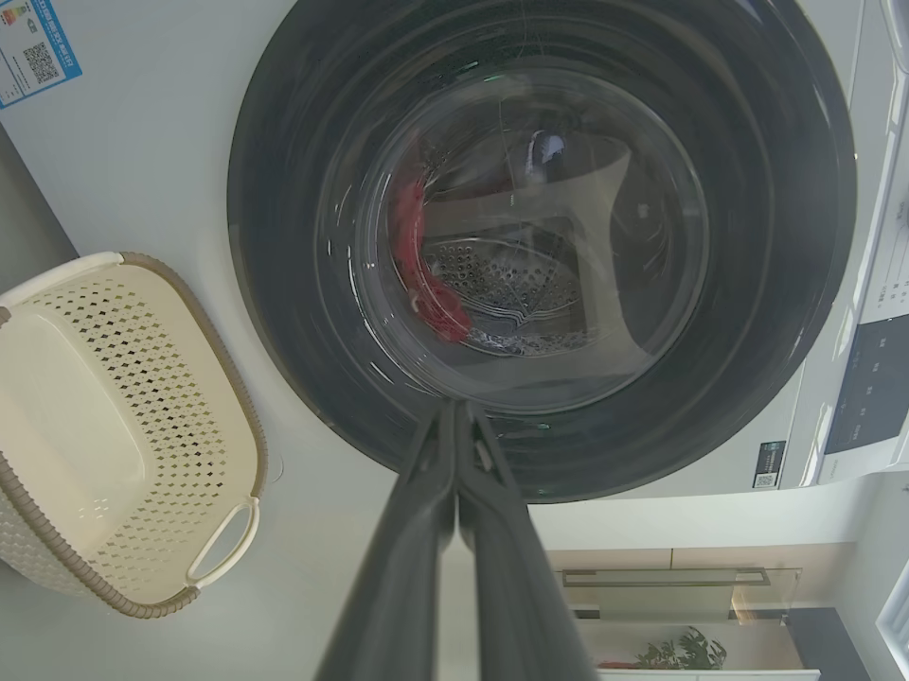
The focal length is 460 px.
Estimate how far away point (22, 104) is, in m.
0.373
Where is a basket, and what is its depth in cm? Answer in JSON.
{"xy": [140, 479], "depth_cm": 46.8}
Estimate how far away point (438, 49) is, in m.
0.329
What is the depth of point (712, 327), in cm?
37.8
